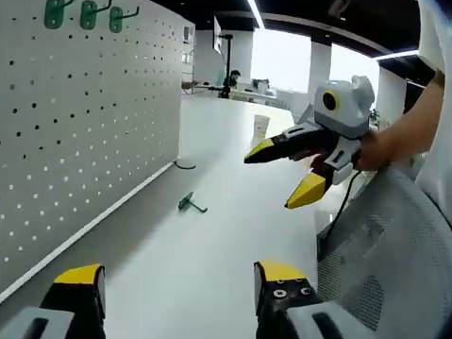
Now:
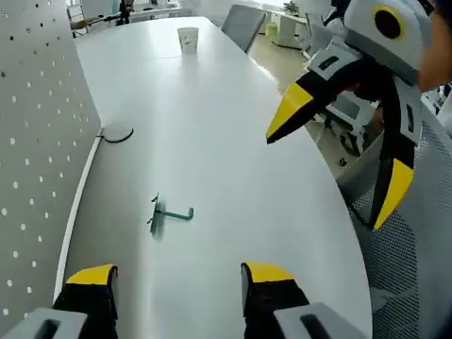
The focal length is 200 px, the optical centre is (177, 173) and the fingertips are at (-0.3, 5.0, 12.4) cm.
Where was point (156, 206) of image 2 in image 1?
[187, 198]
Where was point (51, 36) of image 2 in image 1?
[163, 80]
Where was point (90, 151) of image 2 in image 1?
[162, 167]
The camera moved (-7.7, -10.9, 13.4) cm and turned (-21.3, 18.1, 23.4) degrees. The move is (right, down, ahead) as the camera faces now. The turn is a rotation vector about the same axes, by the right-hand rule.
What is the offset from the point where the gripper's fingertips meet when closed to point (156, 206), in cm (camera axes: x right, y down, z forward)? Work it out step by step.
Match in image 1: (187, 198)
Lens distortion: small
Corrected for the turn = (187, 198) rotated by (21.3, -18.1, -23.4) degrees = (117, 131)
Shift in y = 131 − 206 = -75 px
Pixels from centre = 131 − 173 = -42 px
Depth = (focal length × move down − pixels from centre × move ahead) ÷ shift = (200 × (-10.9) − (-42) × 13.4) ÷ (-75) = (-2180 − (-562.8)) ÷ (-75) = -1617.2 ÷ (-75) = 21.6 cm
Right of the camera = (x − centre x) × depth ÷ focal length = (156 − 177) × 21.6 ÷ 200 = -2.3 cm
Down from the camera = (y − centre y) × depth ÷ focal length = (206 − 173) × 21.6 ÷ 200 = 3.6 cm
Offset = (right, down, depth) − fingertips = (-2.3, 3.6, 21.6) − (-0.3, 5.0, 12.4) = (-2.0, -1.4, 9.2) cm
Between the fingers? no
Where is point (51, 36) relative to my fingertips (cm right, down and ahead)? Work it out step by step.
Match in image 1: (163, 80)
Lens distortion: too large to triangulate
Depth by eye ≈ 15.1 cm
Right of the camera ≈ -14.1 cm
Down from the camera ≈ -15.3 cm
Offset = (right, down, depth) − fingertips = (-14.1, -15.3, 15.1) − (-0.3, 5.0, 12.4) = (-13.8, -20.3, 2.7) cm
Between the fingers? no
